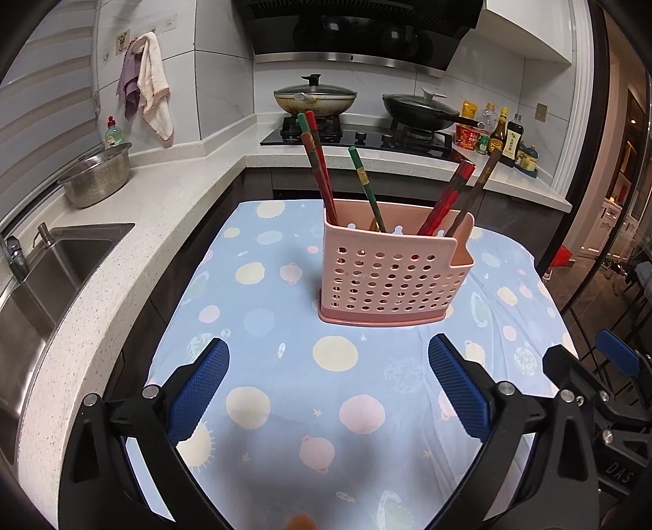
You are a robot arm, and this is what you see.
Q: What's the spatial distance between the pink perforated utensil basket at (391, 277) and the spotted blue cloth at (285, 367)?
A. 37.4 cm
B. 15.7 cm
C. 24.2 cm
D. 57.6 cm
A: B
Q: In this picture, how far from the camera is the surface at (160, 265)?
A. 13.1 cm
B. 20.8 cm
C. 52.7 cm
D. 33.1 cm
A: D
Q: Tell me the distance from the viewpoint to the surface at (361, 127).
A. 99.9 cm
B. 442.4 cm
C. 210.2 cm
A: A
Q: Tell me the distance from the viewpoint to the spotted blue cloth at (285, 367).
A. 13.7 cm
B. 3.6 cm
C. 26.9 cm
D. 7.0 cm
A: C
Q: Camera-to-pink perforated utensil basket at (391, 277) range?
A. 26.6 cm
B. 7.5 cm
C. 50.3 cm
D. 14.1 cm
A: A
Q: Depth of the surface at (139, 357) from the viewer?
A. 26.6 cm
B. 165.6 cm
C. 90.0 cm
D. 48.9 cm
A: A
